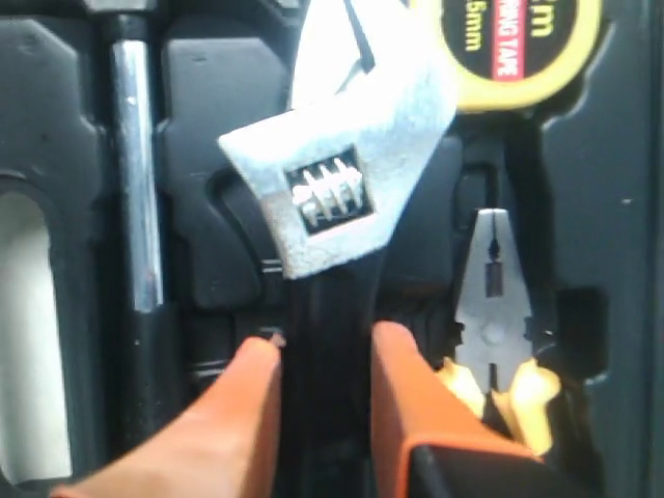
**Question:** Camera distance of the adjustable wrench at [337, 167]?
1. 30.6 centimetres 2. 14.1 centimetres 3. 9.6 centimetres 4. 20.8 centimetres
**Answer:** 3

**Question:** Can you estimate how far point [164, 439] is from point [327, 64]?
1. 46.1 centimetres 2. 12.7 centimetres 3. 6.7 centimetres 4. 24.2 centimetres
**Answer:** 3

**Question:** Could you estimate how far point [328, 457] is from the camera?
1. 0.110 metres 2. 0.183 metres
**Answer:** 1

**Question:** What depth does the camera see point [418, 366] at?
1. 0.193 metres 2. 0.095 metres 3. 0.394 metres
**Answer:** 2

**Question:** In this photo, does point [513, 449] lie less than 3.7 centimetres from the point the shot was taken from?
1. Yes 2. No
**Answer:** 2

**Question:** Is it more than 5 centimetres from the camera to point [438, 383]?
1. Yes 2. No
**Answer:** 1

